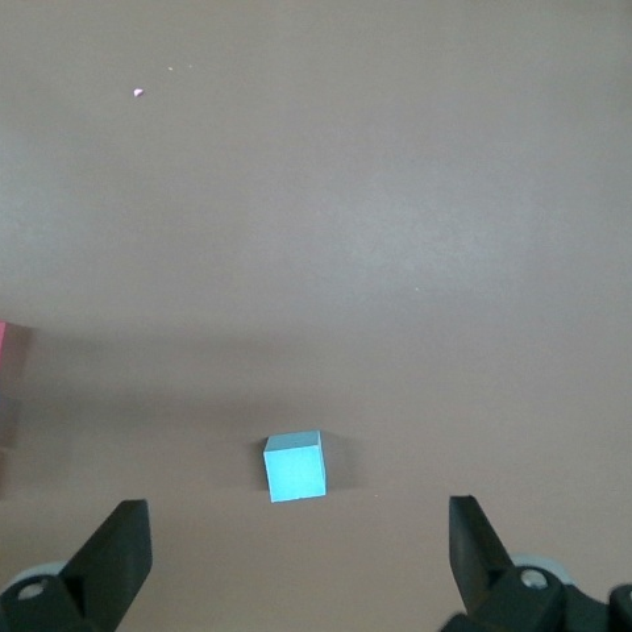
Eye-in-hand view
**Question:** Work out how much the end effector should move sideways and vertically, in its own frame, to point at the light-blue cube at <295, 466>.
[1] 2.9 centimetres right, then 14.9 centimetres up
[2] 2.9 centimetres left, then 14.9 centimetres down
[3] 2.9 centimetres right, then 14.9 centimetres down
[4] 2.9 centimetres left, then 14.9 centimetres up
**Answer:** 2

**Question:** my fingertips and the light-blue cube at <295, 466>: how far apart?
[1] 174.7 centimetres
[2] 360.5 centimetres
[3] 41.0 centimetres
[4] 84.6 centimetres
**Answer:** 3

